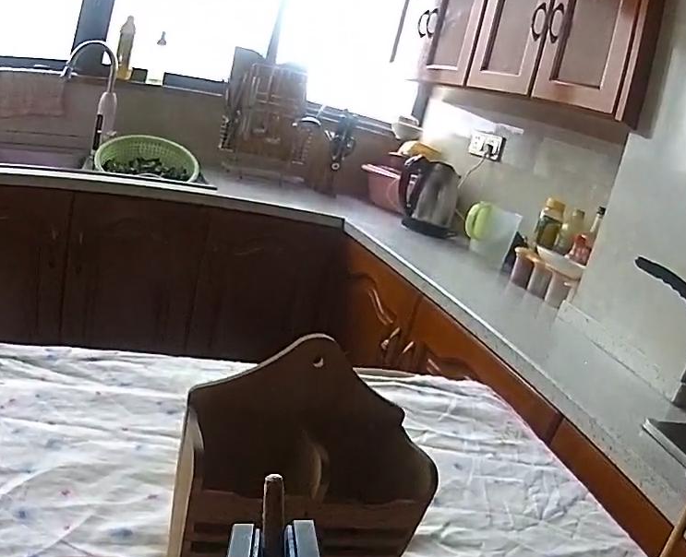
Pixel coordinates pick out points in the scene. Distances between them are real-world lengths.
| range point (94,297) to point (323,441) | 1.22 m. |
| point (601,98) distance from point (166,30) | 1.40 m. |
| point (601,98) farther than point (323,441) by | 0.77 m. |
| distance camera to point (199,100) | 1.84 m. |
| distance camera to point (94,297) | 1.39 m. |
